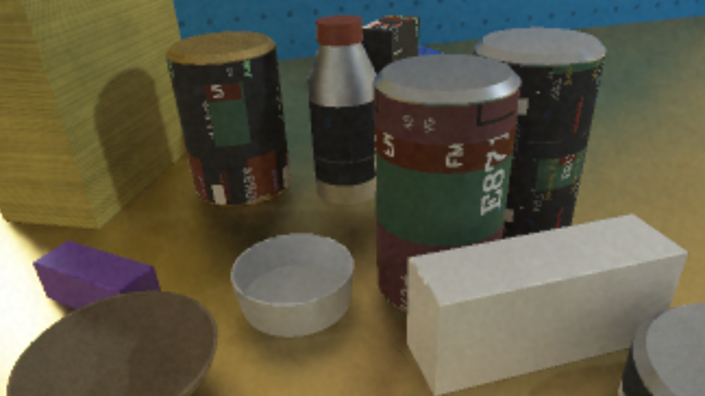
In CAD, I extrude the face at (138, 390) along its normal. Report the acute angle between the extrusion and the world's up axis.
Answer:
0°
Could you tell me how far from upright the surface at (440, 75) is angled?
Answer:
90°
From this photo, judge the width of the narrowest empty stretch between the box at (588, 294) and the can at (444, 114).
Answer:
0.007 m
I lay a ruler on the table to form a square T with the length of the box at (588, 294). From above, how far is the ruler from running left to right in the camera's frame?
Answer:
76°
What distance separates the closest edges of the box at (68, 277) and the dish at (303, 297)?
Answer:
0.042 m
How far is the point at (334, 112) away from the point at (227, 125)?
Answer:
0.071 m
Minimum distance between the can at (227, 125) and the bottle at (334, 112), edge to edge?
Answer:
0.021 m
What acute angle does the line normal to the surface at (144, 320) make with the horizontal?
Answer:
41°
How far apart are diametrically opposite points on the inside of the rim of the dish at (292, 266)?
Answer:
0.063 m
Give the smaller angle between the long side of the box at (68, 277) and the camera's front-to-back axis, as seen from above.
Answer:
63°
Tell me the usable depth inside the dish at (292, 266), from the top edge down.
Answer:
0.019 m
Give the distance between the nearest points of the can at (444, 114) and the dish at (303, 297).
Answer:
0.013 m
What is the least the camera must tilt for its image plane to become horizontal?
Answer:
62°
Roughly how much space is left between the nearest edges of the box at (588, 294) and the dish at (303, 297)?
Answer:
0.037 m
